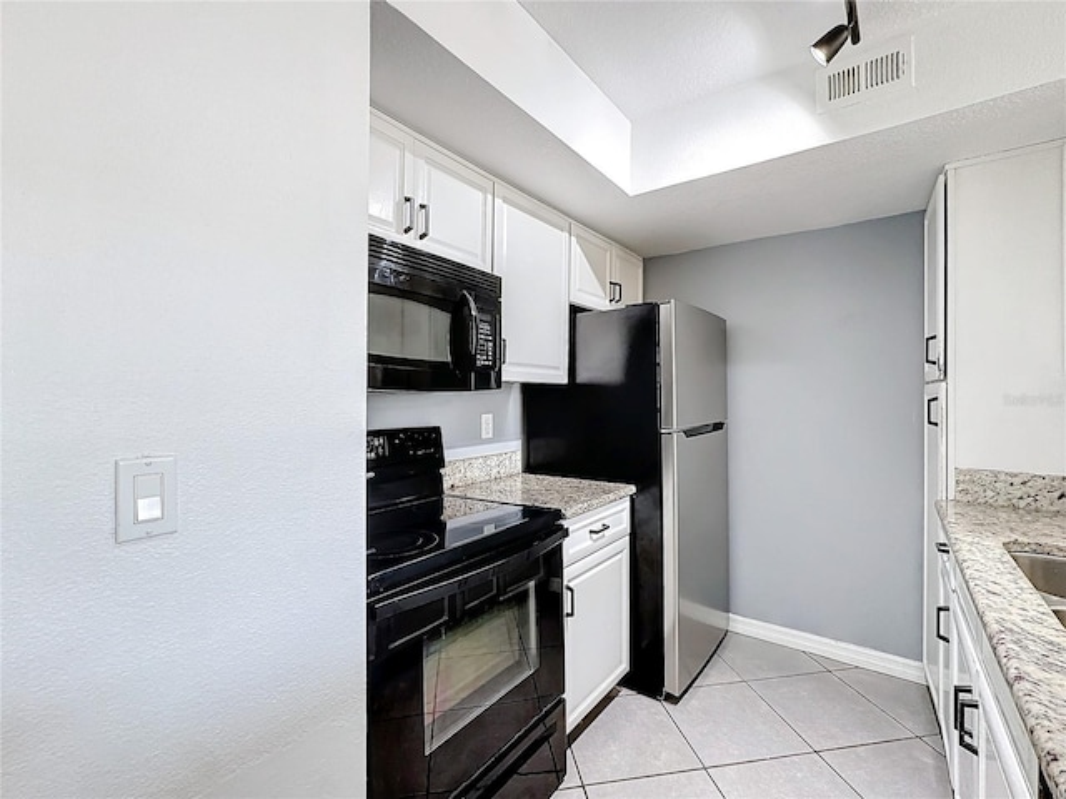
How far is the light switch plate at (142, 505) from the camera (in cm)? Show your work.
Endpoints: (146, 457), (146, 539)
Physical size ≈ 11.0 cm
Apparent size = 539 − 457 = 82 px
Focal length ≈ 540 px
Distance = focal length × physical size / apparent size = 540 × 11.0 / 82 = 72.4 cm
